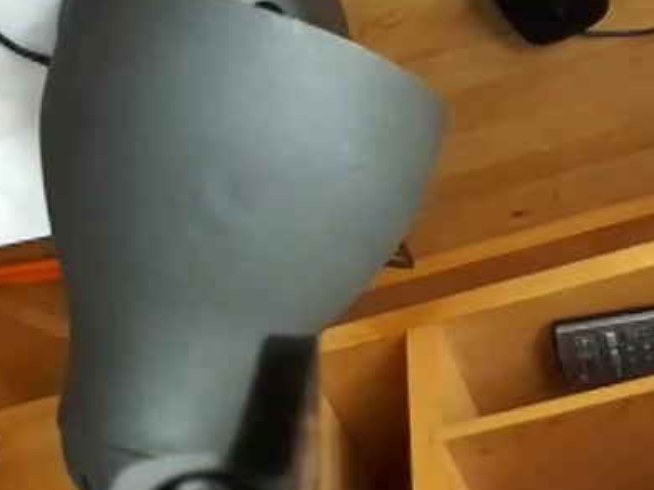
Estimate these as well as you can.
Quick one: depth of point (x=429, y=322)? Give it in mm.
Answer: About 690 millimetres
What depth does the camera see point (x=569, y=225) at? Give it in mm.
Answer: About 844 millimetres
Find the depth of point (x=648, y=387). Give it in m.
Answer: About 0.599 metres
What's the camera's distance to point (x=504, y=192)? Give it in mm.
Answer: About 832 millimetres
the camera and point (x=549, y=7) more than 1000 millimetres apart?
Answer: No
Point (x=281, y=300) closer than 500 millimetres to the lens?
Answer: Yes
